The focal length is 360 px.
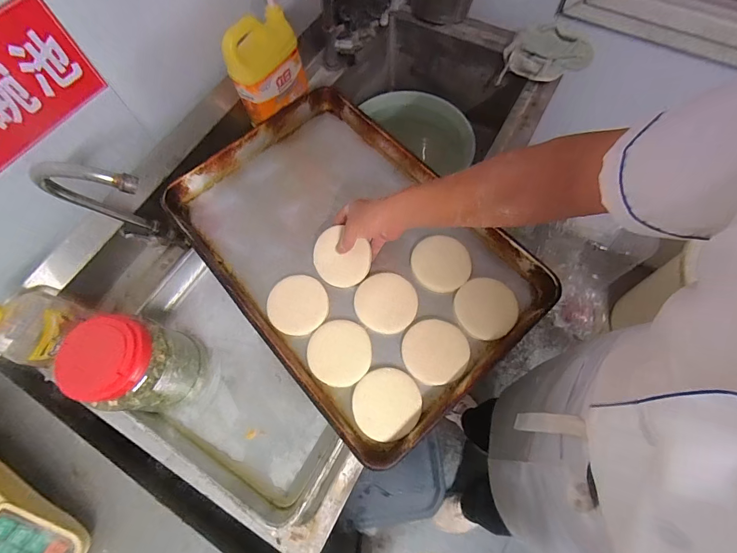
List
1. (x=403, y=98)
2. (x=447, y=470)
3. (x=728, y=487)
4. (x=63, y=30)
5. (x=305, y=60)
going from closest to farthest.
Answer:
(x=728, y=487) → (x=63, y=30) → (x=305, y=60) → (x=403, y=98) → (x=447, y=470)

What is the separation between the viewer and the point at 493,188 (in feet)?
1.42

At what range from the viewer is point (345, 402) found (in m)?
0.54

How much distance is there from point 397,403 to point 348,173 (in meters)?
0.43

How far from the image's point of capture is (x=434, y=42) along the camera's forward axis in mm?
978

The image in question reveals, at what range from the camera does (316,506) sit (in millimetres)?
527

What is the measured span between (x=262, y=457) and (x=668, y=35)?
1296 millimetres

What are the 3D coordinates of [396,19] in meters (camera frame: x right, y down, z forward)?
(0.076, -0.691, 0.961)

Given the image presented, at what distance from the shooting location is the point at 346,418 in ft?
1.74

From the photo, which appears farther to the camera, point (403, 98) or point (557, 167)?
point (403, 98)

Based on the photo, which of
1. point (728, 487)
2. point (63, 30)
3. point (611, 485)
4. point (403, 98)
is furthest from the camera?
point (403, 98)

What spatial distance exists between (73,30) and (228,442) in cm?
66.3

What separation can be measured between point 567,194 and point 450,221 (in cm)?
14.3

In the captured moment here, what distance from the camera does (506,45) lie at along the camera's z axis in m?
0.93

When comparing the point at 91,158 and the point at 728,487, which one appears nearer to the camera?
the point at 728,487

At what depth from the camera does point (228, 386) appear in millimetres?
607

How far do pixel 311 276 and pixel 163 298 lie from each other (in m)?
0.30

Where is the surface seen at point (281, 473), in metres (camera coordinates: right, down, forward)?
(-0.134, 0.304, 0.551)

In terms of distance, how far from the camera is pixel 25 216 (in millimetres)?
579

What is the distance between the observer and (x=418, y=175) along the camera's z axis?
2.205 feet

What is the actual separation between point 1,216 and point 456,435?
1.32 metres

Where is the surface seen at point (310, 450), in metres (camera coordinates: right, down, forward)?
(-0.090, 0.272, 0.559)

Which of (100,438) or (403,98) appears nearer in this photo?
(100,438)
